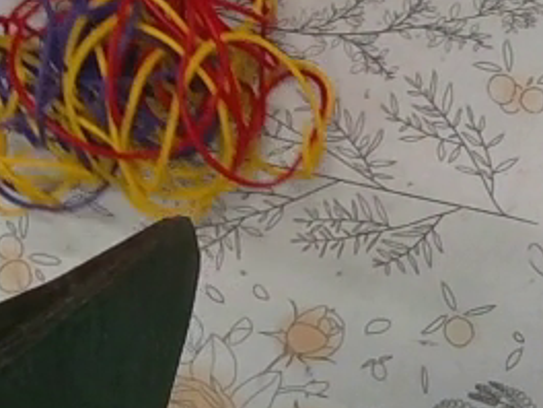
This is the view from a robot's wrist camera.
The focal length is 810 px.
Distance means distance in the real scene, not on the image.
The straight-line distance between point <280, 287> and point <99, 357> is 15.8 centimetres.
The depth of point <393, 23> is 25.4 centimetres.
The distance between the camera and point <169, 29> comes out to 24.9 centimetres.
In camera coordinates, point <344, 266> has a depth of 26.1 centimetres.
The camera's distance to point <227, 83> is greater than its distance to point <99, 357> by 14.1 centimetres.
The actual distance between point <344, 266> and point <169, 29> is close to 9.1 centimetres.
